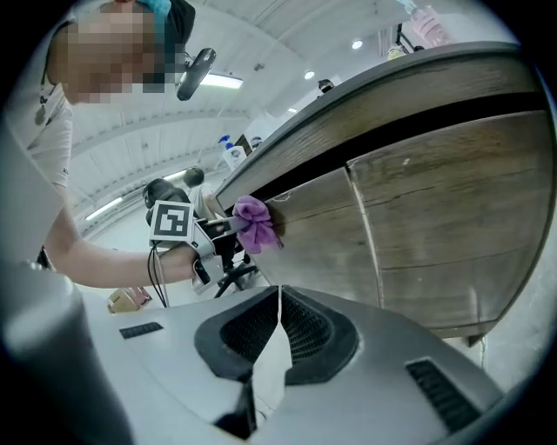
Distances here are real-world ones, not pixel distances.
distance from point (267, 109) to point (285, 102) ... 0.51 metres
camera depth of point (200, 197) ... 0.93 metres
farther from viewpoint point (251, 266) vs point (267, 109) ... point (267, 109)
point (192, 112) camera distance ... 1.84 metres
point (285, 102) farther than point (305, 268) by ... 2.31 metres
point (263, 114) observed depth ... 2.65 metres
point (192, 112) ↔ point (263, 114) distance ... 1.60 metres
